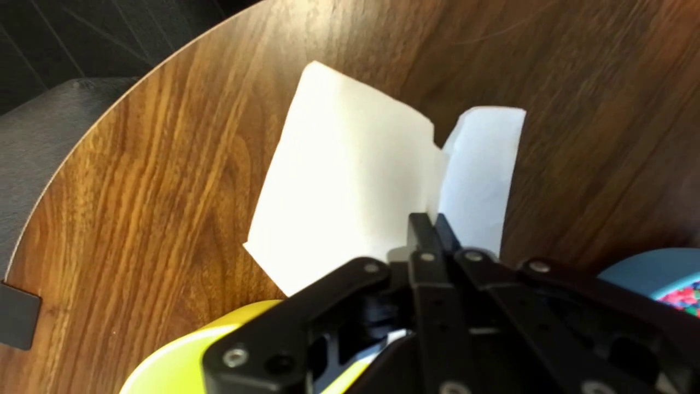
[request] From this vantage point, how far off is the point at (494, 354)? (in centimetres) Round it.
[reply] 9 centimetres
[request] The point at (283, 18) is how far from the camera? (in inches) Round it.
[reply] 8 inches
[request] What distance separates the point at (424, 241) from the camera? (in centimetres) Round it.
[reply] 14 centimetres
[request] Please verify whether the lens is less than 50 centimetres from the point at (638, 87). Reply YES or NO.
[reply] YES
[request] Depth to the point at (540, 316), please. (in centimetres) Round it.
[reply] 9 centimetres
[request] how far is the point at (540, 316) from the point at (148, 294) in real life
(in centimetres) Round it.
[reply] 25 centimetres
